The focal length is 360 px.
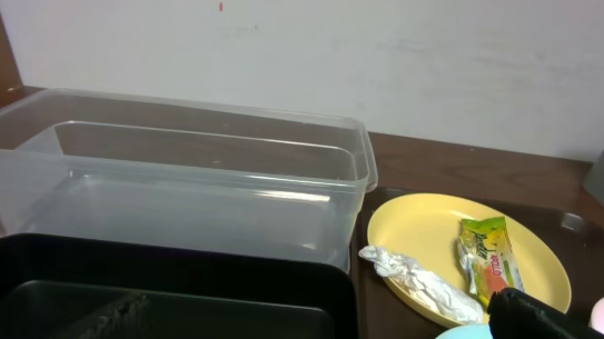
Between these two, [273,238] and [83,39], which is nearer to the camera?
[273,238]

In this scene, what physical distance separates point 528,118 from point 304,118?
1.346 ft

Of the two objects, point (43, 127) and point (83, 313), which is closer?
point (83, 313)

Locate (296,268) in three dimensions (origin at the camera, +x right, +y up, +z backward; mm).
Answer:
(-4, -77, -277)

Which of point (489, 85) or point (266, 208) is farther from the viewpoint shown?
point (489, 85)

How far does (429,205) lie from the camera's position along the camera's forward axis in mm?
399

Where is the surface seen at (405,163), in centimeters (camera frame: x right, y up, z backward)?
(15.1, 0.8, -51.9)

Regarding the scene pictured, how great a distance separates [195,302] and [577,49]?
1.998 ft

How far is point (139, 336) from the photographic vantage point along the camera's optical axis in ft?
0.30

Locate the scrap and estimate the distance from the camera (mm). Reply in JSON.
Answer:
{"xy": [423, 283], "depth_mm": 273}

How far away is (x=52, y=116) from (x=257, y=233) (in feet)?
0.81

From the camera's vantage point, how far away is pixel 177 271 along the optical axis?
0.924 ft

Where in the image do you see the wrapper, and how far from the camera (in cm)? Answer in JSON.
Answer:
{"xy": [485, 257], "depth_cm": 34.2}

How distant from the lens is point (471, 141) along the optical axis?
0.59m

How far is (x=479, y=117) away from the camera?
57.4cm

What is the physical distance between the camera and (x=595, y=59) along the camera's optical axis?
1.693 feet

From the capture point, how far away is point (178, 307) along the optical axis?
0.913 feet

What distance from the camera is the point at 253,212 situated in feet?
0.93

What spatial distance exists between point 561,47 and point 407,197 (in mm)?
358
